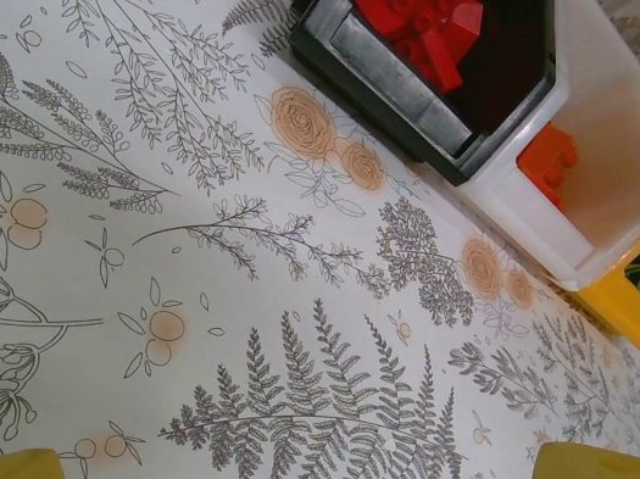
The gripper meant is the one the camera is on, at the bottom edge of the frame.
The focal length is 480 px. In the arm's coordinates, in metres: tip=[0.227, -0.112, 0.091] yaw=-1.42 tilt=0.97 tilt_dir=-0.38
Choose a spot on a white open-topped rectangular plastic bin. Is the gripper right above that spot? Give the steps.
White open-topped rectangular plastic bin: at (597, 98)
Where the gripper would land: (152, 465)
Gap right in the picture ≈ 0.303 m
Gap up in the picture ≈ 0.258 m
Picture right, in the arm's axes = (cos(yaw), sin(yaw)) = (cos(-1.42), sin(-1.42)) = (0.150, -0.989)
Picture up, in the arm's axes = (-sin(yaw), cos(yaw)) = (0.989, 0.150)
Move = gap right × picture right + gap up × picture up = 0.303 × (0.150, -0.989) + 0.258 × (0.989, 0.150) = (0.301, -0.261) m
New position = tip + move = (0.227, -0.112) + (0.301, -0.261) = (0.528, -0.373) m
Length of the move = √(0.301² + (-0.261)²) = 0.398 m
Lined up (within 0.02 m)? 0.398 ≥ 0.02, so no
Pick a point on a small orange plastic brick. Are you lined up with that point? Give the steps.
Small orange plastic brick: at (551, 152)
Where the gripper would land: (152, 465)
Gap right in the picture ≈ 0.243 m
Gap up in the picture ≈ 0.194 m
Picture right, in the arm's axes = (cos(yaw), sin(yaw)) = (cos(-1.42), sin(-1.42)) = (0.150, -0.989)
Picture up, in the arm's axes = (-sin(yaw), cos(yaw)) = (0.989, 0.150)
Move = gap right × picture right + gap up × picture up = 0.243 × (0.150, -0.989) + 0.194 × (0.989, 0.150) = (0.228, -0.211) m
New position = tip + move = (0.227, -0.112) + (0.228, -0.211) = (0.455, -0.323) m
Length of the move = √(0.228² + (-0.211)²) = 0.311 m
Lined up (within 0.02 m)? 0.311 ≥ 0.02, so no
